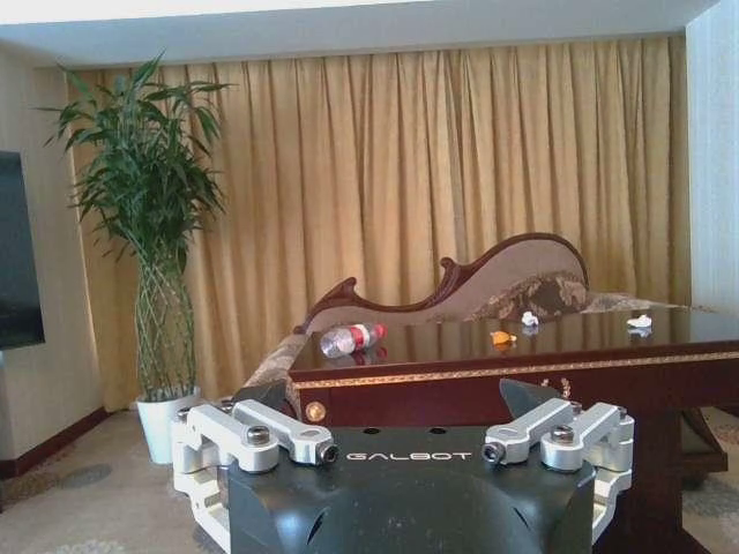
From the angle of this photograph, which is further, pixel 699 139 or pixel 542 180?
pixel 542 180

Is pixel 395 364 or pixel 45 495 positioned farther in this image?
pixel 45 495

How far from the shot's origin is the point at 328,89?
302.8 cm

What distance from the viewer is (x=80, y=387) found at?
288.6cm

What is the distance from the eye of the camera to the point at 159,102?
2704 mm

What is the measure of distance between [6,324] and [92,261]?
985 mm

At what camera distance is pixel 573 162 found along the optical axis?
10.227 ft

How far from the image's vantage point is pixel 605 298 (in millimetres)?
2326

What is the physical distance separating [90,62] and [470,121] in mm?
2430

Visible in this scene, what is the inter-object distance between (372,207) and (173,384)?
167.1cm

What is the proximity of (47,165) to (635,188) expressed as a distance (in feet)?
12.621

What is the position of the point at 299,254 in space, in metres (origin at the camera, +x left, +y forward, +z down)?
(0.490, 3.090, -0.195)

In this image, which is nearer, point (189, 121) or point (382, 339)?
point (382, 339)

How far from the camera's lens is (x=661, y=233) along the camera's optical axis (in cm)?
318.1

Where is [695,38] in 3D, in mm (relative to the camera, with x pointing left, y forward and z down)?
(-1875, 2616, -1419)

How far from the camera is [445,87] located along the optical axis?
3022mm

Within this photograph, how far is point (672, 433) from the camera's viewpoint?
144.9 centimetres
